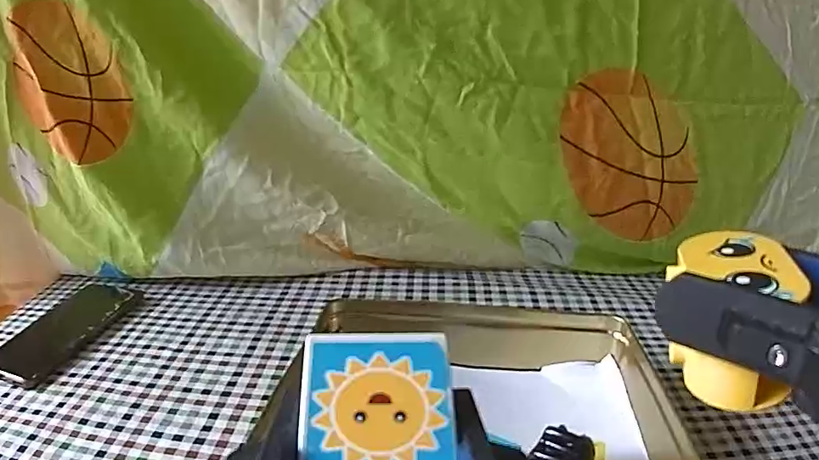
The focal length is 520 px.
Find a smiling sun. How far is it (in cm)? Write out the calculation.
Pixel: (378, 415)
Endpoints: (311, 425), (438, 402)
Size in pixels = sqrt((438 - 311)^2 + (425 - 402)^2) = 129 px
Actual size ≈ 2.6 cm
Depth = focal length * actual size / size in pixels = 520 * 2.6 / 129 = 10.5 cm
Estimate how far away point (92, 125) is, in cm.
40.3
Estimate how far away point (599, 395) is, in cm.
30.4
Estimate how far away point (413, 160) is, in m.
0.439
